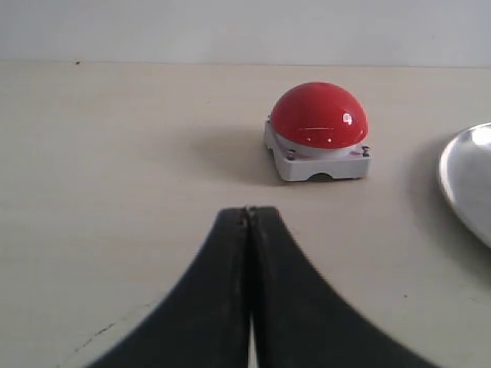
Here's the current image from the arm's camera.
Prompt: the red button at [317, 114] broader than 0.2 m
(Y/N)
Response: N

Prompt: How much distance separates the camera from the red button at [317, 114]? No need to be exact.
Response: 18 in

